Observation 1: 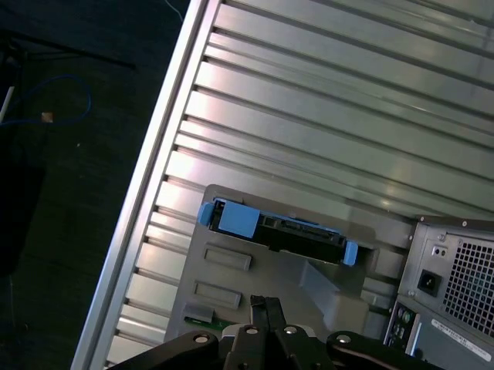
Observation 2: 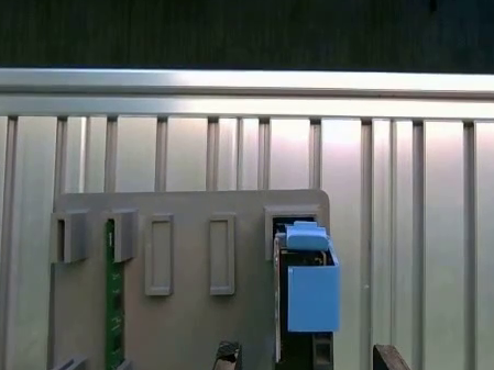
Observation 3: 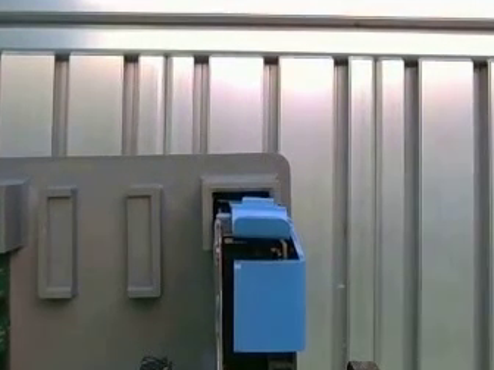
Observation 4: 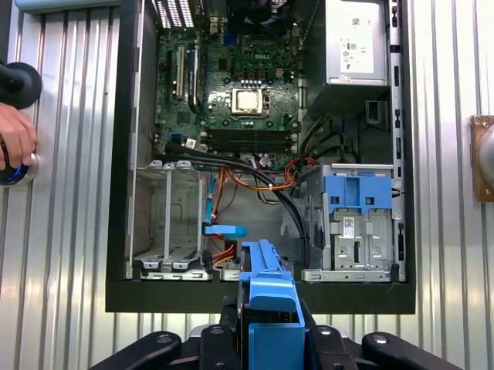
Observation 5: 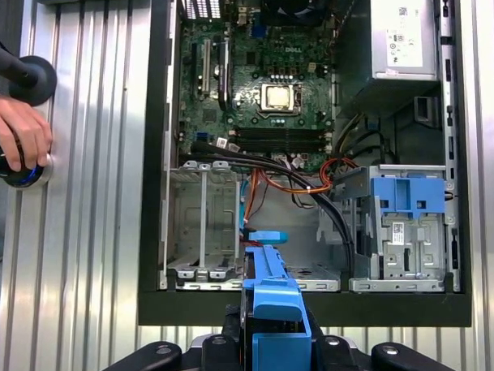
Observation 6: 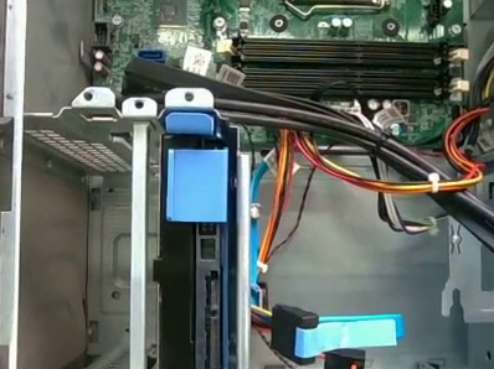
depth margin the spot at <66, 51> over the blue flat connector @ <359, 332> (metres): 0.072
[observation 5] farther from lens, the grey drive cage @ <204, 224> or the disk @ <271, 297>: grey drive cage
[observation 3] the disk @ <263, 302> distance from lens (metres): 0.170
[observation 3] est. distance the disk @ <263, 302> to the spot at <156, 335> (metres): 0.167
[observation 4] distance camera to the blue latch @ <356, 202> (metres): 0.365
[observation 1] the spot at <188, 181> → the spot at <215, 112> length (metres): 0.094
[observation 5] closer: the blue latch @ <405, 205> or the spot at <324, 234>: blue latch @ <405, 205>
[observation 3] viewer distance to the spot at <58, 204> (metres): 0.309
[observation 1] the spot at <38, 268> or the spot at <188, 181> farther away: spot at <38, 268>
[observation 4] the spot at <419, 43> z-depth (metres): 0.564
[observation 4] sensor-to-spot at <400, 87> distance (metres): 0.375
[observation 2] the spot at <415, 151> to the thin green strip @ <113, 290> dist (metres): 0.246
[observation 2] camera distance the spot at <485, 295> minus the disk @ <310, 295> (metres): 0.146
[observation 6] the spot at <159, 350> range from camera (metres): 0.174
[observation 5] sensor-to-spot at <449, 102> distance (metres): 0.366
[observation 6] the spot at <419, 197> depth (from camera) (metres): 0.333
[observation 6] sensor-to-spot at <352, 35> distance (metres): 0.335
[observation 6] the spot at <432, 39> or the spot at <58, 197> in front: spot at <58, 197>
